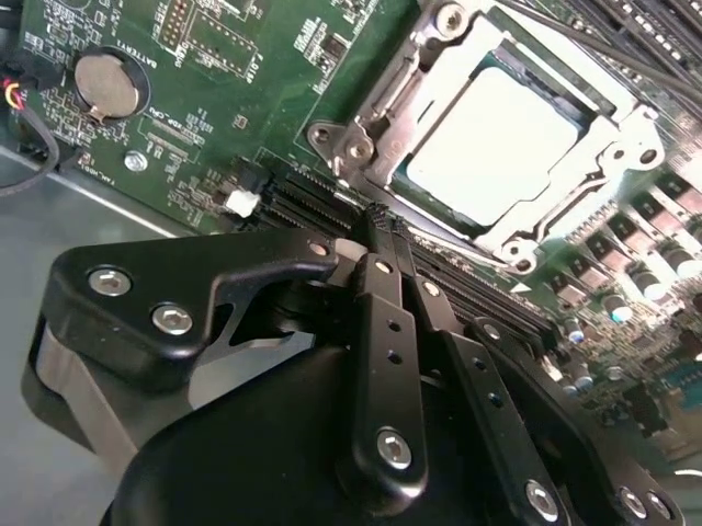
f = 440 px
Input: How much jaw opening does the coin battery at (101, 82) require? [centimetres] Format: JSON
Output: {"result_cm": 2.3}
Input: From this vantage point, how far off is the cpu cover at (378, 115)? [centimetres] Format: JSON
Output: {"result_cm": 13.6}
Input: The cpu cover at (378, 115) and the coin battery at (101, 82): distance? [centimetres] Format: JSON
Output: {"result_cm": 8.8}
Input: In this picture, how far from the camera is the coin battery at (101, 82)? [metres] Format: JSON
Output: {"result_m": 0.136}
